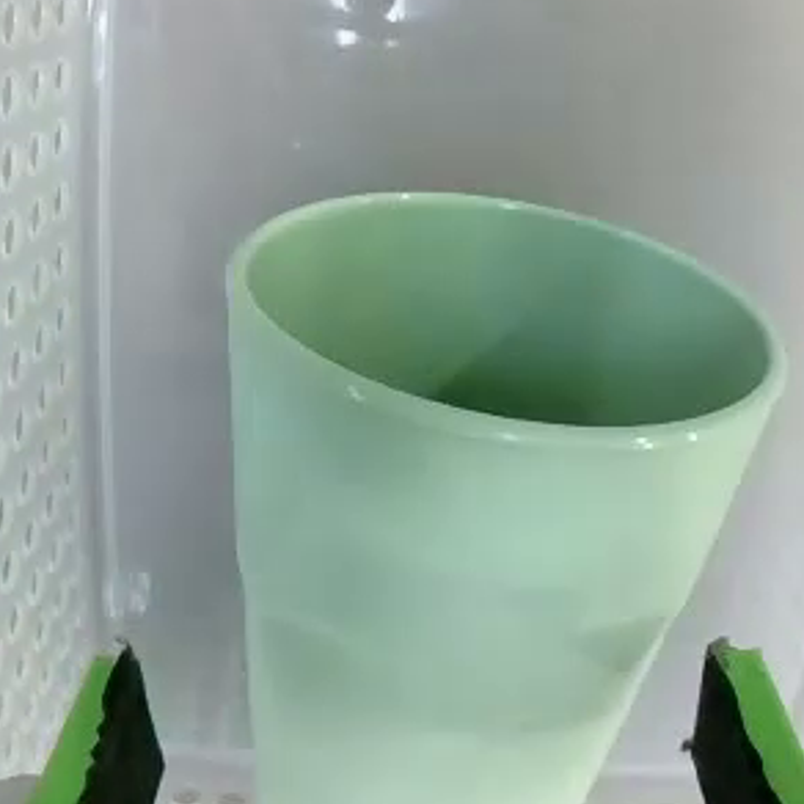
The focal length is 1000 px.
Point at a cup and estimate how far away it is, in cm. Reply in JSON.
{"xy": [491, 519], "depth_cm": 12.7}
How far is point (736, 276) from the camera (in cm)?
23.4
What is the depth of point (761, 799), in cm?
11.8
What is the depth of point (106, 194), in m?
0.219
